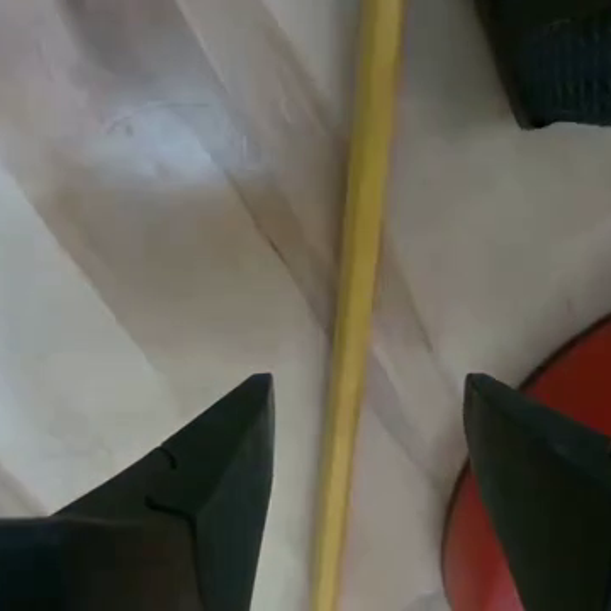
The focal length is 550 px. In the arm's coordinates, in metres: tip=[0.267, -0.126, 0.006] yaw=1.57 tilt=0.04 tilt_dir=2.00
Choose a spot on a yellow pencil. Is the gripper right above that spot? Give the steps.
Yellow pencil: pixel (355, 270)
Going straight down, the gripper lands at: (374, 355)
Offset right in the image ≈ -0.005 m
Offset up in the image ≈ 0.021 m
Image right, in the arm's axes = (cos(yaw), sin(yaw)) = (cos(1.57), sin(1.57)) = (0.001, 1.000)
Image up, in the arm's axes = (-sin(yaw), cos(yaw)) = (-1.000, 0.001)
Move = offset right × image right + offset up × image up = -0.005 × (0.001, 1.000) + 0.021 × (-1.000, 0.001) = (-0.021, -0.005) m
Goal = tip + move = (0.267, -0.126) + (-0.021, -0.005) = (0.246, -0.131) m
Length of the move = √((-0.021)² + (-0.005)²) = 0.022 m
Lined up (within 0.02 m)? 0.022 ≥ 0.02, so no
